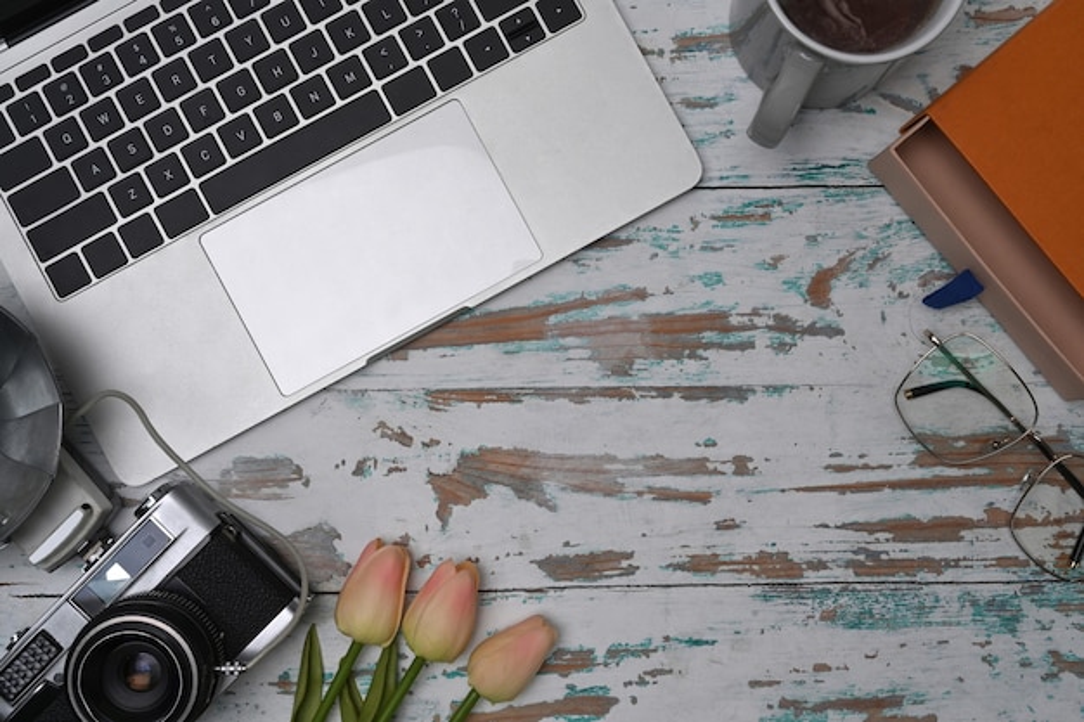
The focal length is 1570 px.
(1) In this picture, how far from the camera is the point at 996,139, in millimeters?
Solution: ~691 mm.
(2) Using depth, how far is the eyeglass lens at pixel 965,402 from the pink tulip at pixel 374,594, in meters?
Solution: ~0.294 m.
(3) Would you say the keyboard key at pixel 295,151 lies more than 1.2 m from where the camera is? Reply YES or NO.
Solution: NO.
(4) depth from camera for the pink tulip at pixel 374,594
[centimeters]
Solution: ~70.0 cm.
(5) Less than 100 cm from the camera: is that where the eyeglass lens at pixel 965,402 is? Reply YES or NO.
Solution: YES.
